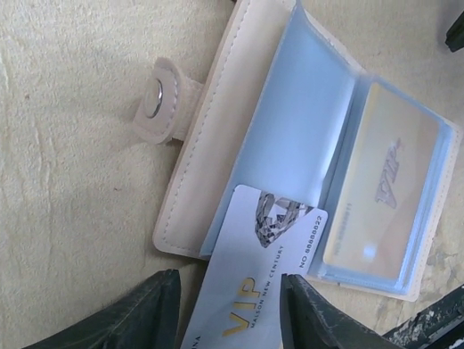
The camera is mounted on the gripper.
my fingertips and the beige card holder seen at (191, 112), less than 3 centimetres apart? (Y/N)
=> N
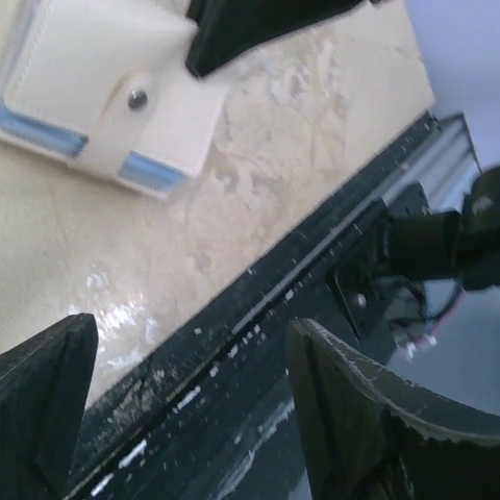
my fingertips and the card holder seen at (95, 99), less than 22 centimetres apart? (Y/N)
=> Y
